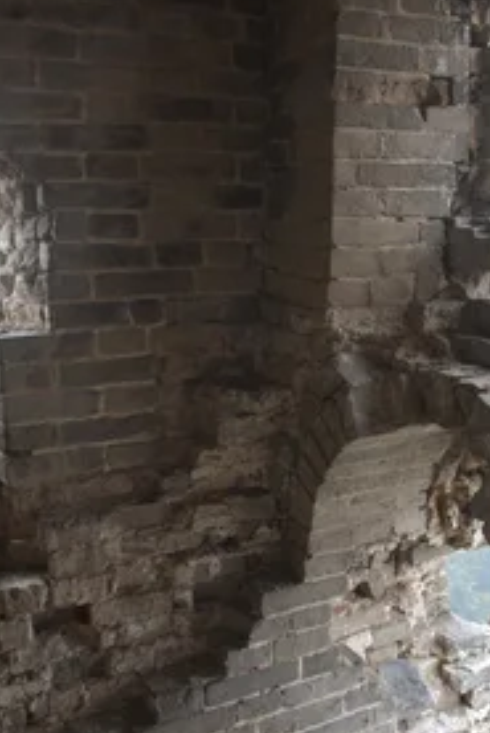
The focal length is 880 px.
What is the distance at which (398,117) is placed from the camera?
12.3ft

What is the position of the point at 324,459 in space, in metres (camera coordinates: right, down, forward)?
(0.38, 0.43, 4.09)

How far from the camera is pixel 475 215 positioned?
3872 millimetres

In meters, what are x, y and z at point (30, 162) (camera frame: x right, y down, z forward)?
(-0.92, -0.89, 3.93)

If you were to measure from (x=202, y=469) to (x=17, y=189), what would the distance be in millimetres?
1585

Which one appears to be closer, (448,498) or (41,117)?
(41,117)

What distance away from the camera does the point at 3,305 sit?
456 cm

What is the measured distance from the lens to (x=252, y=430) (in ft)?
14.3

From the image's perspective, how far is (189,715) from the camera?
170 inches

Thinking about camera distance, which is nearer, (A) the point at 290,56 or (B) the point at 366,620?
(A) the point at 290,56

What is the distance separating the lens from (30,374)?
4055 mm

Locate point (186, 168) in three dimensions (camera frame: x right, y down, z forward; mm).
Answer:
(-269, -947, 4194)

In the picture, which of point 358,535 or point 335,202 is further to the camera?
point 358,535

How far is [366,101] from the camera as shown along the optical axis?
3.70m

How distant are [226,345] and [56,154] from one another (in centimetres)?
120

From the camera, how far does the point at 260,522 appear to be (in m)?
4.59

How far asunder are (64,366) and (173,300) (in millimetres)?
589

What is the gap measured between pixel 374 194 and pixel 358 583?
2144 millimetres

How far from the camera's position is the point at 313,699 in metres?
4.57

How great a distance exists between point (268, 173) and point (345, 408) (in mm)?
1261

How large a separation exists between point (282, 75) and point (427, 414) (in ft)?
5.81
